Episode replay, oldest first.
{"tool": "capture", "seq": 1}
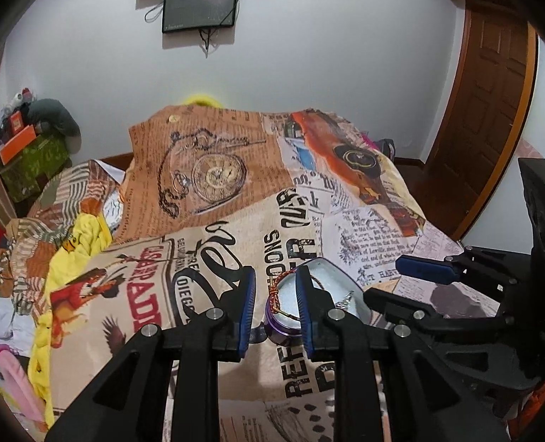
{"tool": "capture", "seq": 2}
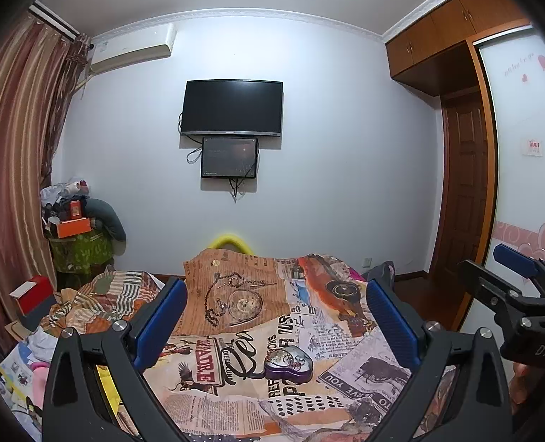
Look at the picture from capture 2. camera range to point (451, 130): 149 cm.
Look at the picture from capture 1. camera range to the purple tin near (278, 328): 17 cm.
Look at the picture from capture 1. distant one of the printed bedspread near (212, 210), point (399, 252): The printed bedspread near (212, 210).
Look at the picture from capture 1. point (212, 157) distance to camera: 50 cm.
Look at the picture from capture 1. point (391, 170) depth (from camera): 62 cm.
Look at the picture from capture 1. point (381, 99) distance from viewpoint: 133 cm.
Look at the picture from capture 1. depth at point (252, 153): 50 cm.
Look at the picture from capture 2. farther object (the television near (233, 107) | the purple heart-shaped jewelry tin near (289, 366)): The television.
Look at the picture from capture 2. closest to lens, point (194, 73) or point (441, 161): Point (194, 73).
